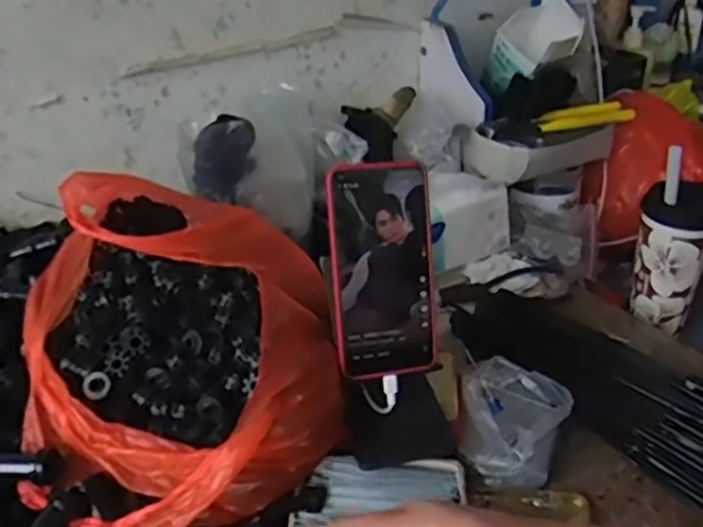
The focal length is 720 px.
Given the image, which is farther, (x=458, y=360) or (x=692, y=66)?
(x=692, y=66)

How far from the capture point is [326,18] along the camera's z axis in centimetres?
85.7

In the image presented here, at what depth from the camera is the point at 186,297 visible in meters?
0.584

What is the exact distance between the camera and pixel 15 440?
1.763 feet

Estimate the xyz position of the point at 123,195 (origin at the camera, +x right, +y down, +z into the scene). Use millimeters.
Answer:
(-194, -59, 652)

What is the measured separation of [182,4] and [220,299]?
357mm

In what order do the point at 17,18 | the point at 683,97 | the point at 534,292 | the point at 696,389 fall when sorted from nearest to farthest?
the point at 696,389
the point at 17,18
the point at 534,292
the point at 683,97

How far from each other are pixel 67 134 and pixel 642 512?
25.25 inches

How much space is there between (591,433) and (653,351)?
6.37 inches

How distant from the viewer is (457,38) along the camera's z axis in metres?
0.911

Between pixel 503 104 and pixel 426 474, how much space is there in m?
0.552

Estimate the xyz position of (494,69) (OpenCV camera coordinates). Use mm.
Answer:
(196, -265, 965)

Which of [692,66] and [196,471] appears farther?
[692,66]

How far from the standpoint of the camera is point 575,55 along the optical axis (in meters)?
0.944

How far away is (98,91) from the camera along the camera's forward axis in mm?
754

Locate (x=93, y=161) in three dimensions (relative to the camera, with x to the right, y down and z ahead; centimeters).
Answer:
(-26.1, -10.4, 78.1)

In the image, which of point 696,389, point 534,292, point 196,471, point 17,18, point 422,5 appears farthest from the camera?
point 422,5

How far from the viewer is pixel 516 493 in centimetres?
57.7

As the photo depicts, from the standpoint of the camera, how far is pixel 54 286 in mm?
588

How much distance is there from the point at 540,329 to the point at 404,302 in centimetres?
21.5

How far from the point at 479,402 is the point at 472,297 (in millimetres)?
196

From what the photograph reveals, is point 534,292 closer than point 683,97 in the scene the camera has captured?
Yes

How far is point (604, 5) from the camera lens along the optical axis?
1067mm
